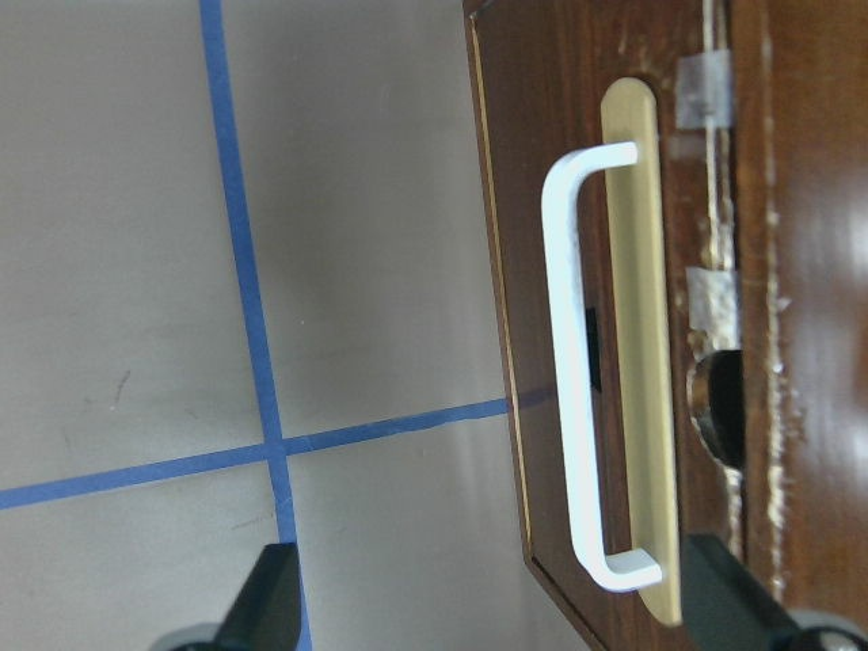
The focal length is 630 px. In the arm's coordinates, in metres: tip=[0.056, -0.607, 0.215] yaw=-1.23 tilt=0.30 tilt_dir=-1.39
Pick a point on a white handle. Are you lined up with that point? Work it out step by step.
White handle: pixel (628, 570)
Spot straight below the gripper: (354, 374)
Gap right in the picture ≈ 0.078 m
Gap up in the picture ≈ -0.048 m
Picture right, in the arm's axes = (cos(yaw), sin(yaw)) = (cos(-1.23), sin(-1.23)) = (0.334, -0.942)
Picture up, in the arm's axes = (-sin(yaw), cos(yaw)) = (0.942, 0.334)
Move = gap right × picture right + gap up × picture up = 0.078 × (0.334, -0.942) + (-0.048) × (0.942, 0.334) = (-0.019, -0.090) m
New position = tip + move = (0.056, -0.607) + (-0.019, -0.090) = (0.037, -0.697) m
Distance to move = √((-0.019)² + (-0.090)²) = 0.092 m
Lined up (within 0.02 m)? 0.092 ≥ 0.02, so no
